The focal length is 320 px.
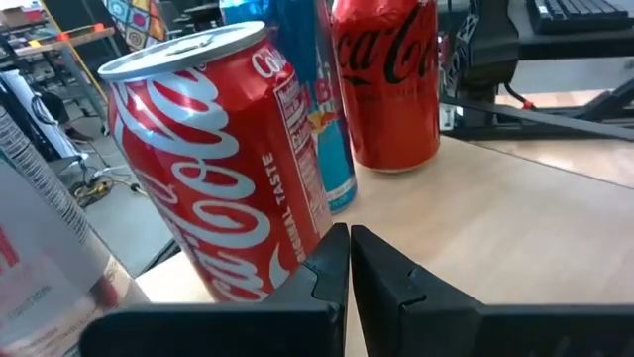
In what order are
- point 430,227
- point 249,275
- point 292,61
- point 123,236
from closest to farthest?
point 249,275 → point 292,61 → point 430,227 → point 123,236

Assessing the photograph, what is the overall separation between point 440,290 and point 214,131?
3.05 inches

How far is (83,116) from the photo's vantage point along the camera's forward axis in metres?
3.513

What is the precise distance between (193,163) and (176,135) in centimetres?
1.0

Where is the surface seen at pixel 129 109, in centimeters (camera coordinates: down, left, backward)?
(-2.2, 5.9, -9.9)

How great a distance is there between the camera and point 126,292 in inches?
5.76

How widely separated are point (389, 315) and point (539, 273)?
0.397ft

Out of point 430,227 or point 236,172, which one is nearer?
point 236,172

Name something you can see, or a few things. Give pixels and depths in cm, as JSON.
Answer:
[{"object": "Coke can", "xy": [223, 163], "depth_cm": 10.6}]

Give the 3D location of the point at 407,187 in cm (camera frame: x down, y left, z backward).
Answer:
(0.4, -5.9, -21.7)

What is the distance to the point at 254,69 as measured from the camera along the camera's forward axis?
4.18 inches

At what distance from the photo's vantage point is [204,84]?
99 mm

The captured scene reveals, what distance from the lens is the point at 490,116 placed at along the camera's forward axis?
50.9 centimetres

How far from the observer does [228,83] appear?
10.1cm

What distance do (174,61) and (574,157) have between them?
511 millimetres

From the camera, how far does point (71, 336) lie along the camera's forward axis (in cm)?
12.3

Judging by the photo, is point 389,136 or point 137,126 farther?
point 389,136

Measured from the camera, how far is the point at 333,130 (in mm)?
182
